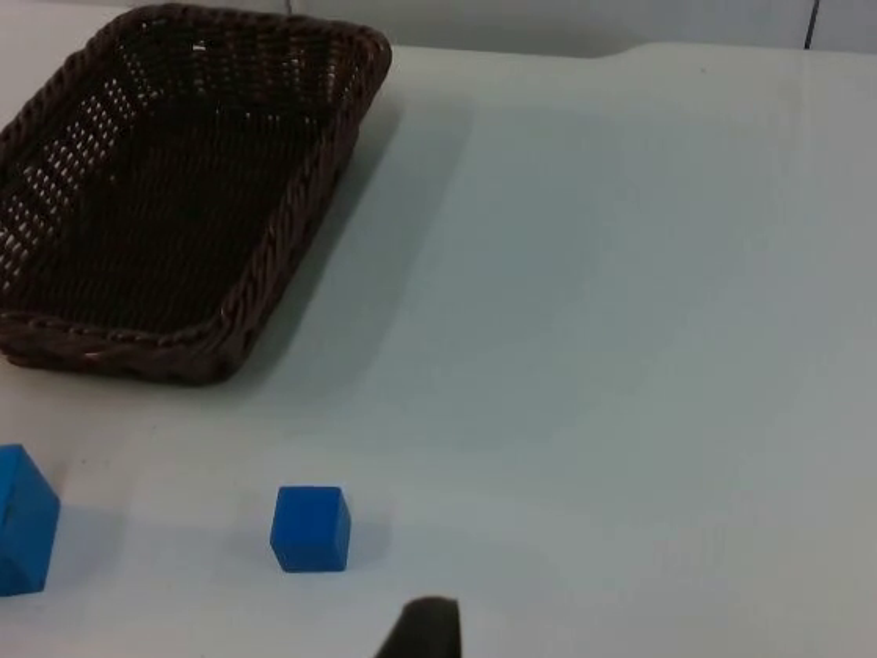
Which is at a greater distance from the camera, the small blue block or the basket? Answer in JSON. -> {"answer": "basket"}
Check whether the small blue block measures more than 9 cm from side to side. Answer in JSON. -> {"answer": false}
